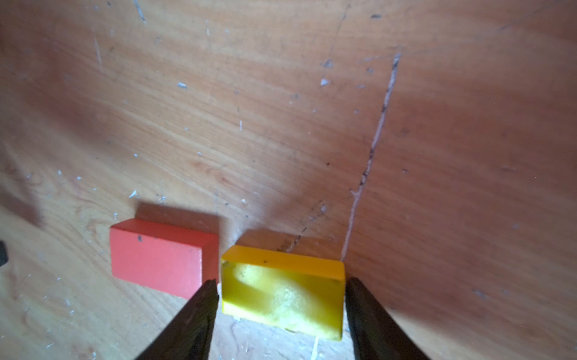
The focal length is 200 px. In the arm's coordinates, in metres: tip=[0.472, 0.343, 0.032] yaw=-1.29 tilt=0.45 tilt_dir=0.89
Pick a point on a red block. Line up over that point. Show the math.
Red block: pixel (156, 252)
Where the gripper would land: (284, 291)
Error right in the image: about -0.071 m
Error up in the image: about 0.011 m
Image right, in the arm's axes = (cos(yaw), sin(yaw)) = (cos(-1.29), sin(-1.29)) = (0.277, -0.961)
Image up, in the arm's axes = (-sin(yaw), cos(yaw)) = (0.961, 0.277)
Move = error right * image right + error up * image up = -0.071 * (0.277, -0.961) + 0.011 * (0.961, 0.277) = (-0.009, 0.071) m
New position = tip + move = (0.472, 0.343) + (-0.009, 0.071) = (0.463, 0.414) m
Distance to move = sqrt((-0.009)^2 + 0.071^2) = 0.072 m
Already lined up (within 0.02 m)? 0.072 >= 0.02, so no
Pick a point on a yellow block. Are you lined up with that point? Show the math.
Yellow block: pixel (280, 293)
Where the gripper would land: (284, 291)
Error right in the image: about 0.000 m
Error up in the image: about 0.003 m
Image right, in the arm's axes = (cos(yaw), sin(yaw)) = (cos(-1.29), sin(-1.29)) = (0.277, -0.961)
Image up, in the arm's axes = (-sin(yaw), cos(yaw)) = (0.961, 0.277)
Move = error right * image right + error up * image up = 0.000 * (0.277, -0.961) + 0.003 * (0.961, 0.277) = (0.003, 0.001) m
New position = tip + move = (0.472, 0.343) + (0.003, 0.001) = (0.475, 0.344) m
Distance to move = sqrt(0.003^2 + 0.001^2) = 0.003 m
Lined up (within 0.02 m)? 0.003 < 0.02, so yes
